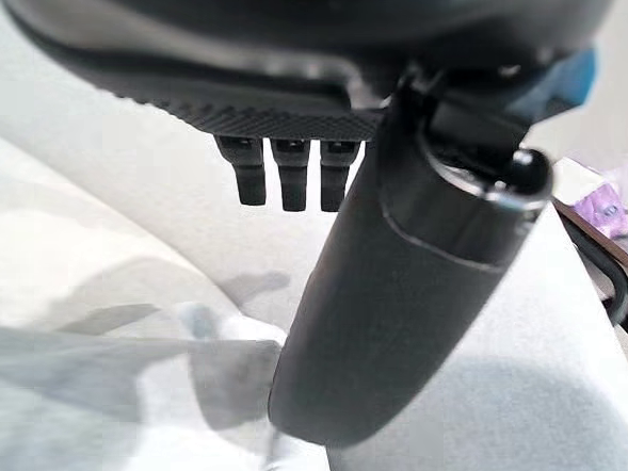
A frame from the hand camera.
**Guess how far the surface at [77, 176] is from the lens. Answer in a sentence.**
The distance between the lens and the surface at [77, 176] is 29.7 centimeters.

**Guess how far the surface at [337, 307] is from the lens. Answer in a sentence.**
The distance between the lens and the surface at [337, 307] is 5.8 centimeters.

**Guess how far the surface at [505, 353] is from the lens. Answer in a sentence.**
The distance between the lens and the surface at [505, 353] is 25.2 centimeters.

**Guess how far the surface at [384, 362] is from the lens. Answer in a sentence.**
The distance between the lens and the surface at [384, 362] is 6.0 centimeters.

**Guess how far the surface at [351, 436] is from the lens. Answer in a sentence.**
The distance between the lens and the surface at [351, 436] is 7.6 centimeters.

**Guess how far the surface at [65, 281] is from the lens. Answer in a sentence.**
The distance between the lens and the surface at [65, 281] is 24.6 centimeters.

